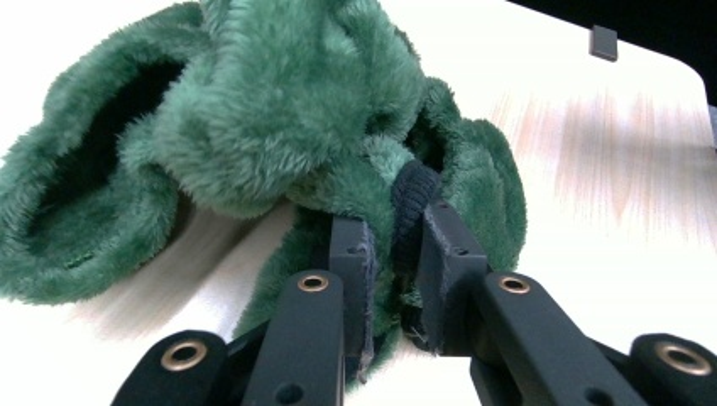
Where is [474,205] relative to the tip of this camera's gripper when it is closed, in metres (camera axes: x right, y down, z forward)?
(0.026, -0.006, 0.002)

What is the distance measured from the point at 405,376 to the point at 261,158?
11.4 centimetres

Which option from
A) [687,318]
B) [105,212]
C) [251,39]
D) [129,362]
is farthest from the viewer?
[687,318]

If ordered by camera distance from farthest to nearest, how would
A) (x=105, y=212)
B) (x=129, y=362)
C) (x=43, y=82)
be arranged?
(x=43, y=82) > (x=129, y=362) > (x=105, y=212)

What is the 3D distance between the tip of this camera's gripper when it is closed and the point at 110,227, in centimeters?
8.9

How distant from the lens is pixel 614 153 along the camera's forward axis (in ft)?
0.795

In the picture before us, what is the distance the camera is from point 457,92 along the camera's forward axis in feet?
0.843

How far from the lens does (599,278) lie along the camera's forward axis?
18.8 cm

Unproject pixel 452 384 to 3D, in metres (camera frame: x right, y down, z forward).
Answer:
(0.040, 0.076, 0.151)

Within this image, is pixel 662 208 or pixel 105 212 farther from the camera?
pixel 662 208

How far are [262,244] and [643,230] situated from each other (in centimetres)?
21.2

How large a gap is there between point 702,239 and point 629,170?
0.178ft

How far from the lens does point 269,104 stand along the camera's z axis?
0.082 m

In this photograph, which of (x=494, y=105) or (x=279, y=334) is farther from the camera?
(x=494, y=105)

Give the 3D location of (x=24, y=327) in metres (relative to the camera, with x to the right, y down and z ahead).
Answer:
(-0.131, 0.050, 0.144)

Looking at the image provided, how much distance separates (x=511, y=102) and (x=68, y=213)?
0.257 meters

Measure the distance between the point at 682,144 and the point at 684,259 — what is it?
0.103m

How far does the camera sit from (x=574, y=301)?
179mm

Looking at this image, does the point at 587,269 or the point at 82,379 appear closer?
the point at 82,379

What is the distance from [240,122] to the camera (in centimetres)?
7.9

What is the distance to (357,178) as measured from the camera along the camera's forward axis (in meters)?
0.096

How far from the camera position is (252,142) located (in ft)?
0.266

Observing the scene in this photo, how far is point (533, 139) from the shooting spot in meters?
0.240

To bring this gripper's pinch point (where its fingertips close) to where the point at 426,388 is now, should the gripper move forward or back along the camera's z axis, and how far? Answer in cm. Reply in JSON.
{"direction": "forward", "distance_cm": 3.7}

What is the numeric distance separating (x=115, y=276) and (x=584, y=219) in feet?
0.745

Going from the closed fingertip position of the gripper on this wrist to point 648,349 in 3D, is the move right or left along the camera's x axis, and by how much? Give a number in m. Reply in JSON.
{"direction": "right", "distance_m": 0.035}

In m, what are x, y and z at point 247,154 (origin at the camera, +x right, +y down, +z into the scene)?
(-0.024, -0.011, 0.081)
